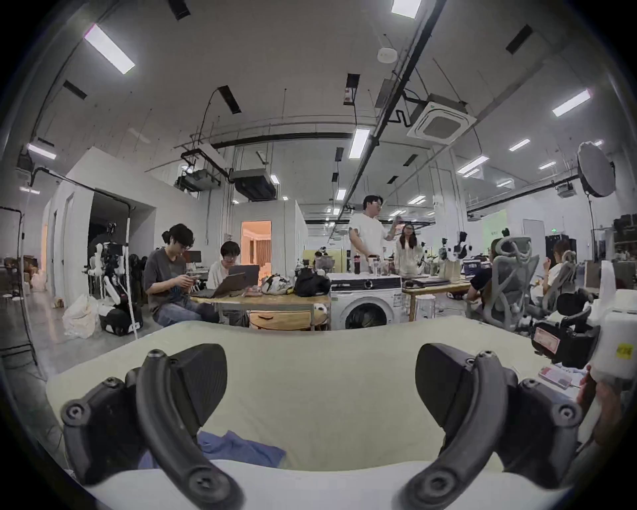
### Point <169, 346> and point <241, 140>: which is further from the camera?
Point <241, 140> is the more distant one.

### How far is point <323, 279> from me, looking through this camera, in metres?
Maybe 1.42 m.

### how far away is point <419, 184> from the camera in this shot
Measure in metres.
Approximately 7.04 m.

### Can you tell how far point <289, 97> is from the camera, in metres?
3.86 m from the camera.

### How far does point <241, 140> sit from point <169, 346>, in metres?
Somewhere around 4.28 m.

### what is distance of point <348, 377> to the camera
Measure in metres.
About 0.58 m from the camera.

